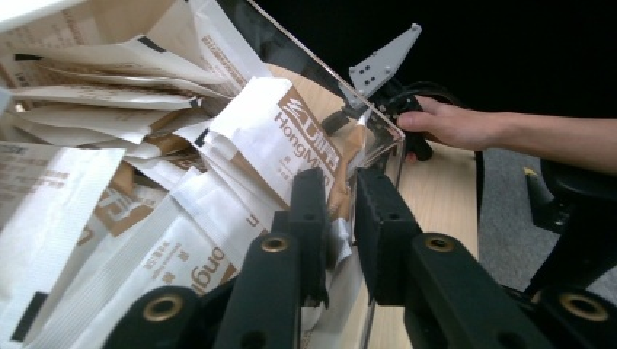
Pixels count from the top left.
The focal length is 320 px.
If you measured straight from the brown-white sachet near (291, 137) to the point at (108, 117) with a ruler, what would you get?
approx. 6.5 cm
distance the point at (294, 53) and the point at (517, 201)
approx. 142.5 cm
Which of the two, the point at (492, 198) or the point at (31, 83), is further from the camera?
the point at (492, 198)
Find the distance between the brown-white sachet near (291, 137) and the camera.
approx. 12.3 cm
Please report how much more distance separates the camera from the point at (67, 98) than from the point at (392, 229).
approx. 2.9 cm
Not the pixel distance, the real one: how far is the point at (392, 229) from the point at (67, 98)?
approx. 11.1 cm
Looking at this photo, what's the depth of the point at (108, 117)?
approx. 11.0 cm
What is the direct line distance between the point at (492, 198) and the point at (31, 83)?
approx. 142.4 cm
